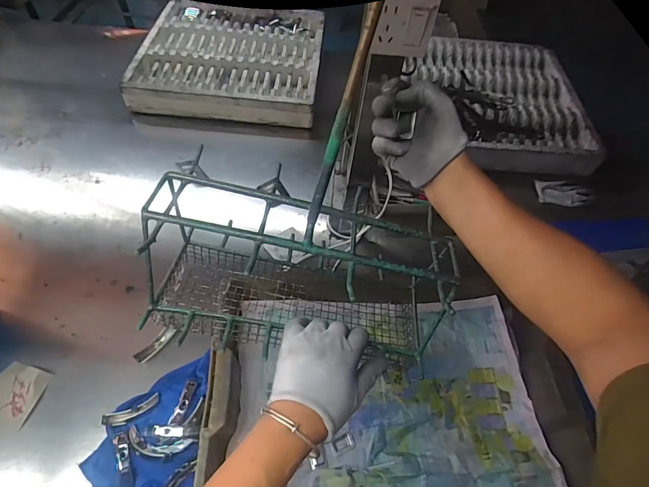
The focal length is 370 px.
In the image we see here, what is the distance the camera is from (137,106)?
105.4cm

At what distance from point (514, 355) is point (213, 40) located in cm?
121.5

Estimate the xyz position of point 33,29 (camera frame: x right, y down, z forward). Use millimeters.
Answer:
(-985, -724, 1265)

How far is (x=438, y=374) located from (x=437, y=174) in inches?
18.42

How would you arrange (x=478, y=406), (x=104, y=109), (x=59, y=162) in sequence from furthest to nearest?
(x=104, y=109) > (x=59, y=162) > (x=478, y=406)

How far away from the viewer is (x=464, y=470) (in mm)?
612

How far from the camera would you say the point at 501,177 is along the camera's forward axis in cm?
104.1

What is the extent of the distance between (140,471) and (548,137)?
1.216m

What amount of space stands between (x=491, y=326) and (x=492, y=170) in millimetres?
488

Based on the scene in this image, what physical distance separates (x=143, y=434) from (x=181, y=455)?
0.242 feet

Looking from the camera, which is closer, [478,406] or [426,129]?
[426,129]

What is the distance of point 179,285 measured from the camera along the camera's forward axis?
1.568ft

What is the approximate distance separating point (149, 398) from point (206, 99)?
760 mm

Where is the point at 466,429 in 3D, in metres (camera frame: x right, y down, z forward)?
(0.249, 0.325, 0.651)

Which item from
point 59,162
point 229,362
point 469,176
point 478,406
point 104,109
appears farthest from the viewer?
point 104,109

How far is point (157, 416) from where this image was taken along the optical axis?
0.634 m

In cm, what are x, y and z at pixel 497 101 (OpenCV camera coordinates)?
(49.5, -40.6, 107.0)

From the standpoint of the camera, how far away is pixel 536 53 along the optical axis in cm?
120.4

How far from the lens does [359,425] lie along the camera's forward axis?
2.115ft

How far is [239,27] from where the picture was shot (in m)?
1.194

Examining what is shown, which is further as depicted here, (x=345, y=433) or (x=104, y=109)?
(x=104, y=109)

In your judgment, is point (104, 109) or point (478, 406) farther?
point (104, 109)

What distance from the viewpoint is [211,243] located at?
48.1cm
